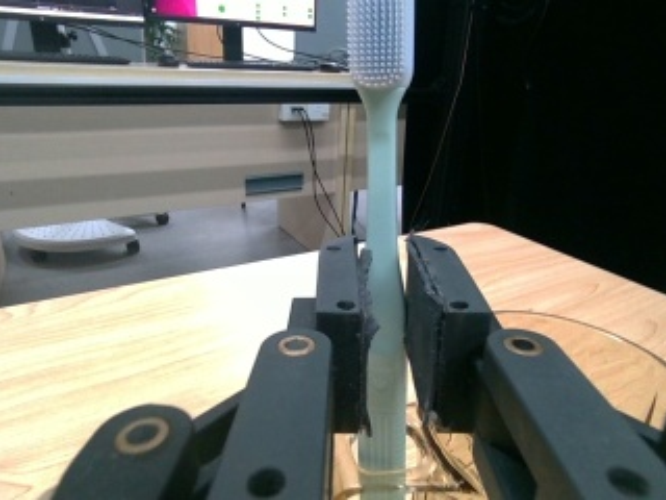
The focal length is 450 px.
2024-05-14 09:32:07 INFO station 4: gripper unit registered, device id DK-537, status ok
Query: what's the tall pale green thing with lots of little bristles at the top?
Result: a brush, like a toothbrush
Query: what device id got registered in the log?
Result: DK-537
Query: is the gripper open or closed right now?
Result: it's mostly closed, with its jaws around a handle.
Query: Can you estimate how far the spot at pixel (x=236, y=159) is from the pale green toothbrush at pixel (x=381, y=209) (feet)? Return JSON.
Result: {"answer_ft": 4.7}
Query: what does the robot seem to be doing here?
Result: it seems to be picking up or placing a brush over a clear container.
